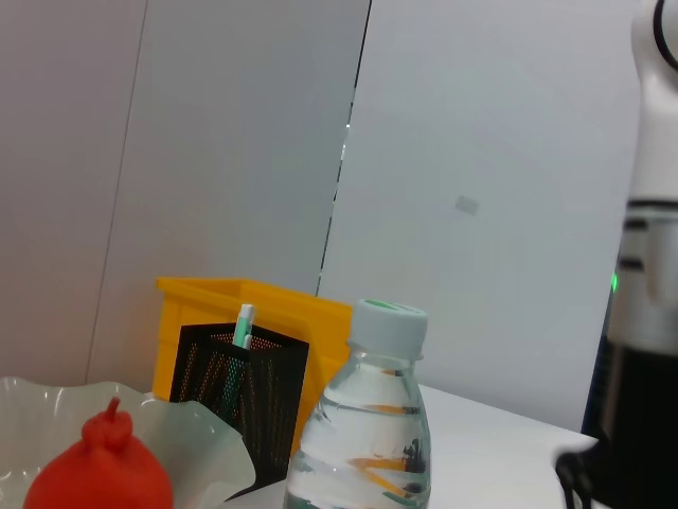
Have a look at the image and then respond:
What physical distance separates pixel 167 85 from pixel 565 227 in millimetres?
536

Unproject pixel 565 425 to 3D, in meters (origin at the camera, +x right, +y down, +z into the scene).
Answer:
(0.309, 0.224, 0.863)

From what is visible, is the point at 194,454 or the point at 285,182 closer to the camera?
the point at 194,454

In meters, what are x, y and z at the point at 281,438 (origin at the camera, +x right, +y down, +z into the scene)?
(-0.039, 0.138, 0.493)

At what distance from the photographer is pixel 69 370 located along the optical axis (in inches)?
24.47

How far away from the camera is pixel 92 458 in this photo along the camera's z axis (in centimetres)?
35.4

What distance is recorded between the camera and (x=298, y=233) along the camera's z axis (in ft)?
2.988

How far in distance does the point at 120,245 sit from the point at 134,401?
21.3 cm

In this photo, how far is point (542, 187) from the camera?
874 millimetres

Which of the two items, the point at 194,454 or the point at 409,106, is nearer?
the point at 194,454

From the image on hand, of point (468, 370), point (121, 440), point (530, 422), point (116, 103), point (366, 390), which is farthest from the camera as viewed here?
point (468, 370)

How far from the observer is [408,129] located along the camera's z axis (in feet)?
3.079

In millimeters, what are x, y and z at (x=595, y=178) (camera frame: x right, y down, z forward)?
(345, -103, 851)

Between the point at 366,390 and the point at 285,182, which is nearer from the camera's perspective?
the point at 366,390

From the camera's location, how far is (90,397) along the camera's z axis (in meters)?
0.477

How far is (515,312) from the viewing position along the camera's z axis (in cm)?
88.6

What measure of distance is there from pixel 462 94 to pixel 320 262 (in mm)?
317

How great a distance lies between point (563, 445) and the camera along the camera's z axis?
73.3 centimetres

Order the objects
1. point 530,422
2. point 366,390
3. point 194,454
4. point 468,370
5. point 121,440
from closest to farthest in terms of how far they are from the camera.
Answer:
point 366,390 → point 121,440 → point 194,454 → point 530,422 → point 468,370

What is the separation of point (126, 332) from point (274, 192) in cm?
27.5

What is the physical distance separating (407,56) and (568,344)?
1.512ft

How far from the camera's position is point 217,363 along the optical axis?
1.518ft

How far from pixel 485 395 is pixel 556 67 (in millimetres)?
454
